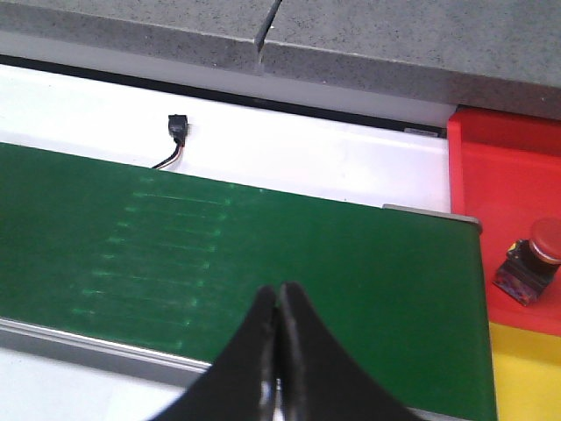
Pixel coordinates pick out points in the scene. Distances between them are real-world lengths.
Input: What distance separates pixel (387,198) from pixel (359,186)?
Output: 3.1 cm
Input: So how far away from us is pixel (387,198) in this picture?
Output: 44.5 cm
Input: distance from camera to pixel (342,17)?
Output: 48.4 cm
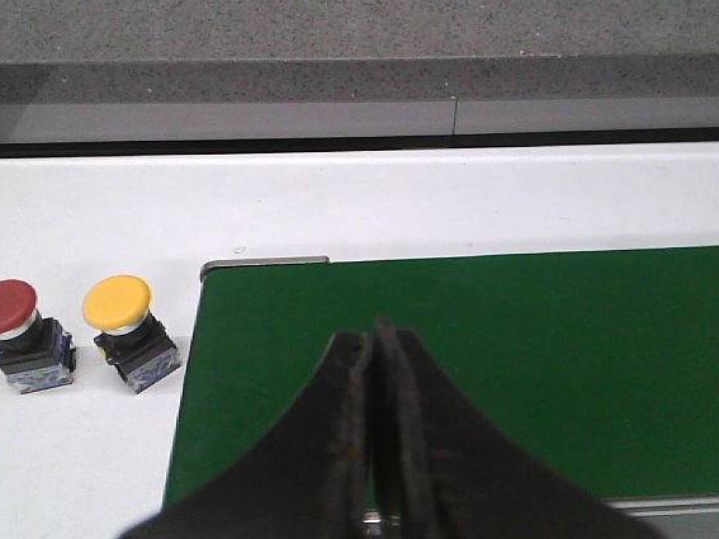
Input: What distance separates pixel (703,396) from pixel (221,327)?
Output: 25.9 cm
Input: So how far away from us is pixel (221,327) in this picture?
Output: 35.9 cm
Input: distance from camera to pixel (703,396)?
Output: 32.2 cm
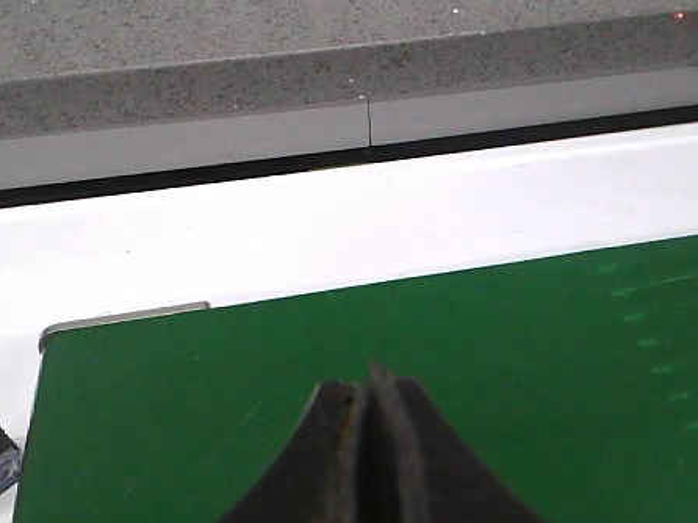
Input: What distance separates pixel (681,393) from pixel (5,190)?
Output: 45.5 cm
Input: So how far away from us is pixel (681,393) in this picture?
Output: 32.0 cm
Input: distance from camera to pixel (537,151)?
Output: 55.5 cm
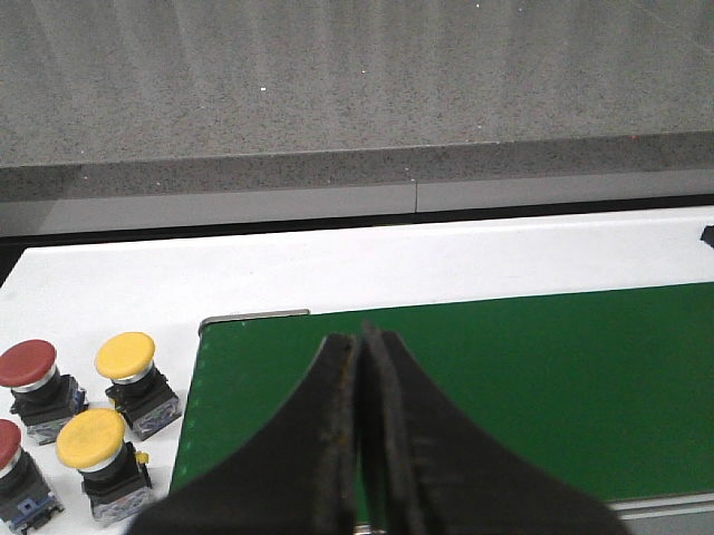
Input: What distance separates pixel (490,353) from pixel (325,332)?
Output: 11.3 cm
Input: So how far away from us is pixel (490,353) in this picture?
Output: 36.4 cm
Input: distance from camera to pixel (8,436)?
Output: 32.0 cm
